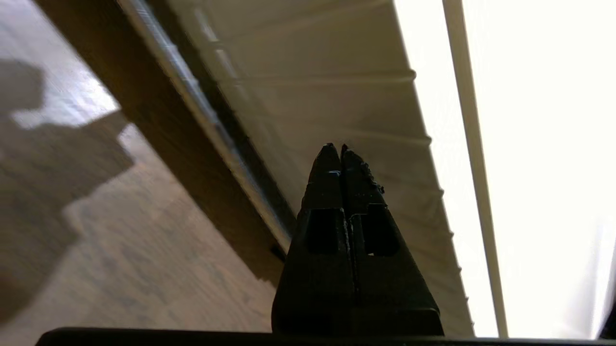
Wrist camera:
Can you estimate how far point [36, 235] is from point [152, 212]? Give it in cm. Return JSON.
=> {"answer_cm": 12.9}
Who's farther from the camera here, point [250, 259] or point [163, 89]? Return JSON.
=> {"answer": "point [250, 259]"}
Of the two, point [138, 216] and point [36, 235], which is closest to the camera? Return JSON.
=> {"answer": "point [36, 235]"}
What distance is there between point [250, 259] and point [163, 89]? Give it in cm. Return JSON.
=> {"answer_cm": 31.9}
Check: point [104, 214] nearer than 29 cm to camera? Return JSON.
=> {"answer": false}
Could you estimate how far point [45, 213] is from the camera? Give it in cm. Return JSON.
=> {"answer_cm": 37.5}
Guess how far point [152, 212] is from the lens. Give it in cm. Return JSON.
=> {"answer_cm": 45.1}
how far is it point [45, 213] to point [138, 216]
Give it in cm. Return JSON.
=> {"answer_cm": 10.2}
